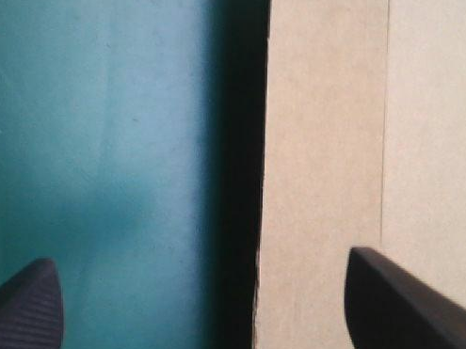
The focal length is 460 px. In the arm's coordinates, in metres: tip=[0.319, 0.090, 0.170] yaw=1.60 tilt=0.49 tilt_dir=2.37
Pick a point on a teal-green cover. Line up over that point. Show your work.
Teal-green cover: at (42, 132)
Where the gripper would land: (125, 230)
Error right in the picture ≈ -0.033 m
Error up in the picture ≈ 0.045 m
Picture right, in the arm's axes = (cos(yaw), sin(yaw)) = (cos(1.60), sin(1.60)) = (-0.029, 1.000)
Picture up, in the arm's axes = (-sin(yaw), cos(yaw)) = (-1.000, -0.029)
Move = error right × picture right + error up × picture up = -0.033 × (-0.029, 1.000) + 0.045 × (-1.000, -0.029) = (-0.044, -0.034) m
Goal = tip + move = (0.319, 0.090) + (-0.044, -0.034) = (0.275, 0.056) m
Distance to move = √((-0.044)² + (-0.034)²) = 0.056 m
Lined up before the move (within 0.02 m)? 0.056 ≥ 0.02, so no
